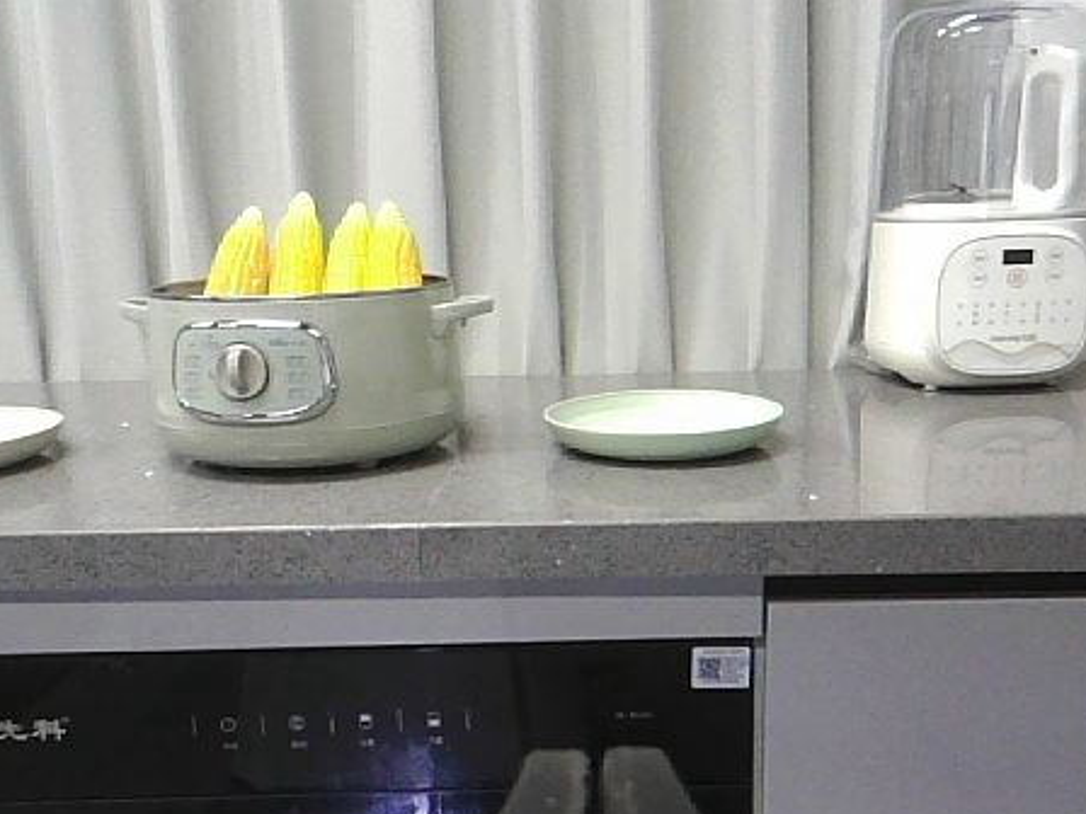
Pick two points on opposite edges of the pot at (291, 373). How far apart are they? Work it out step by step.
True span: about 22.9 cm
Edge pixels: (152, 376), (458, 370)
Span in the image = sqrt((458 - 152)^2 + (376 - 370)^2) = 306 px
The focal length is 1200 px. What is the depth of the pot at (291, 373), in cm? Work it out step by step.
Distance = focal length * true span / span in the image = 1200 * 22.9 / 306 = 89.8 cm
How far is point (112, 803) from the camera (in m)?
0.85
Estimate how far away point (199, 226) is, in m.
1.34
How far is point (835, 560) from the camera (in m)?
0.78
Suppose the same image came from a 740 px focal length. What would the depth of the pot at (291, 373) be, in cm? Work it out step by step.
Distance = focal length * true span / span in the image = 740 * 22.9 / 306 = 55.4 cm
